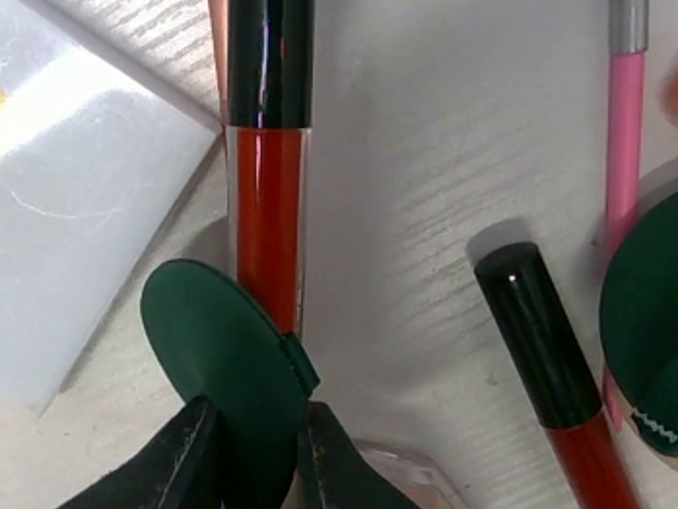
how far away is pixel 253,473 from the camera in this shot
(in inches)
5.3 inches

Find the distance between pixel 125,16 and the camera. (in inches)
5.5 inches

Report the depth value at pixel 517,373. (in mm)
164 millimetres

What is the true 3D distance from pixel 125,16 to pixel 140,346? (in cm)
6.7 centimetres

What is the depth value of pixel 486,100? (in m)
0.146 metres

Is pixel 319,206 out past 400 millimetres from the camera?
No

